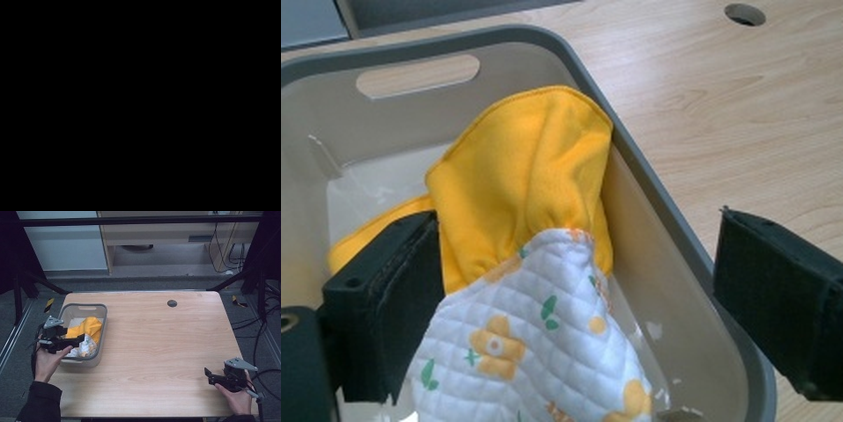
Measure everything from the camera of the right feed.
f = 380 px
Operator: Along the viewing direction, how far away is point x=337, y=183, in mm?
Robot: Point x=337, y=183 sits about 272 millimetres away.
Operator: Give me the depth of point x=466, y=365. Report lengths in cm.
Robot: The depth is 18.0 centimetres.
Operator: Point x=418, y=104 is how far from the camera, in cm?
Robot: Roughly 27.0 centimetres.
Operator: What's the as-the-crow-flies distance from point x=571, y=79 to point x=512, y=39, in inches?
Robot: Looks like 2.1 inches.
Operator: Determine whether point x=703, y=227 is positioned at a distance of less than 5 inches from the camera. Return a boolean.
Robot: false
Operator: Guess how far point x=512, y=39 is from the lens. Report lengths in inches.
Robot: 10.2 inches, roughly.
